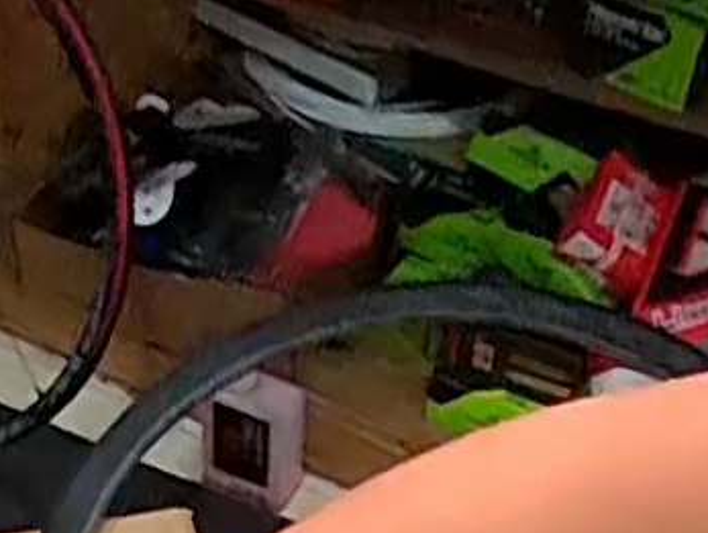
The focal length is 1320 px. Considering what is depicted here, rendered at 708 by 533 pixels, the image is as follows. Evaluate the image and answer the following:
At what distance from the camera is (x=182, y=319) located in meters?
1.258

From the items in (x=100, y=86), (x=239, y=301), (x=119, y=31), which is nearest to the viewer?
(x=100, y=86)

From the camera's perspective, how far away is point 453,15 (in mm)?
1275

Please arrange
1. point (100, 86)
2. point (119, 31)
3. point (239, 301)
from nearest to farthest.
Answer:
1. point (100, 86)
2. point (239, 301)
3. point (119, 31)

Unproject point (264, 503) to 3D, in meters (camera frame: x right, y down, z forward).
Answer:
(-0.089, 0.234, 1.284)

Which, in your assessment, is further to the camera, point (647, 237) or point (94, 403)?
point (94, 403)

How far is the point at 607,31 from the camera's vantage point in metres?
1.113

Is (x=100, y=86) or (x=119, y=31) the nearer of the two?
(x=100, y=86)

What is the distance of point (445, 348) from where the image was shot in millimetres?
1174

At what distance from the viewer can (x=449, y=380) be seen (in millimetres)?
1195

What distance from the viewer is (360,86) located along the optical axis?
1387 millimetres

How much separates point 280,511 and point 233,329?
0.630 ft

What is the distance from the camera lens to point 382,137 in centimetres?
143.4

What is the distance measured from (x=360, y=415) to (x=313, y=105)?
0.371 m

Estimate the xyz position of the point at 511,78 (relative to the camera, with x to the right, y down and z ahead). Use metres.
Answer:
(0.152, -0.182, 1.304)

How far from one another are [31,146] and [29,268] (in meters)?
0.141

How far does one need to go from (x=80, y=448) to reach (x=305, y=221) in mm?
375

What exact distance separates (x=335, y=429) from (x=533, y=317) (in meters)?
0.243

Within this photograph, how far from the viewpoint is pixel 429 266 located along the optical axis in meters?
1.313

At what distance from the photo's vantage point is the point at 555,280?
1259mm

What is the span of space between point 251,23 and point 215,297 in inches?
12.83

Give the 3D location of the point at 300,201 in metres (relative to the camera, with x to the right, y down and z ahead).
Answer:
(-0.048, -0.059, 1.195)
